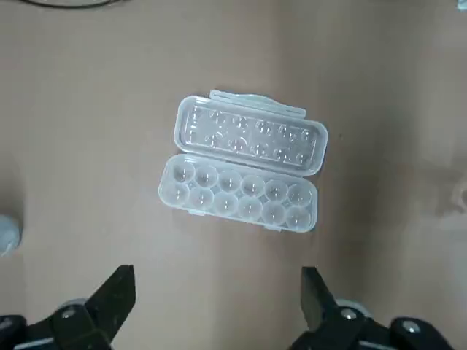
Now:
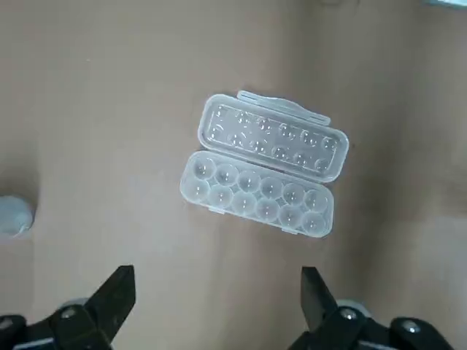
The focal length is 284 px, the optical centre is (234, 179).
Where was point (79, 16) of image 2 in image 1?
[47, 32]
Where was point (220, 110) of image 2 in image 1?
[195, 112]
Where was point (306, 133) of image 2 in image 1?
[284, 128]
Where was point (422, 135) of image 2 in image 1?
[404, 120]
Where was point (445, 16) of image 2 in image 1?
out of view
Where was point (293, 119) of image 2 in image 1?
[269, 114]
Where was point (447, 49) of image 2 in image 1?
[421, 29]
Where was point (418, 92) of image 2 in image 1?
[395, 75]
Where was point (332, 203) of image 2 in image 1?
[316, 195]
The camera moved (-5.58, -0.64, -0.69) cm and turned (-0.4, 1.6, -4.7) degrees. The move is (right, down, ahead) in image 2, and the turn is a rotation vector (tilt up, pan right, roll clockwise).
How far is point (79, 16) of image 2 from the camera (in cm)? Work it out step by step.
In image 1: (47, 32)
Lens distortion: small
With the camera's turn undone = (47, 32) rotated by (0.4, -1.6, 4.7) degrees = (48, 11)
Parallax in x = 48 - 79 = -31 px
Pixels from centre = 48 - 234 = -186 px
Depth = (focal length * move right - pixels from centre * move ahead) / parallax = (284 * (-5.58) - (-186) * (-0.69)) / (-31) = (-1584.72 - 128.34) / (-31) = -1713.06 / (-31) = 55.3 cm
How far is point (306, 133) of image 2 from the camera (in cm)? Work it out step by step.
In image 1: (284, 128)
Lens distortion: small
With the camera's turn undone = (284, 128) rotated by (0.4, -1.6, 4.7) degrees = (280, 130)
Parallax in x = 280 - 306 = -26 px
Pixels from centre = 280 - 234 = 46 px
Depth = (focal length * move right - pixels from centre * move ahead) / parallax = (284 * (-5.58) - 46 * (-0.69)) / (-26) = (-1584.72 - (-31.74)) / (-26) = -1552.98 / (-26) = 59.7 cm
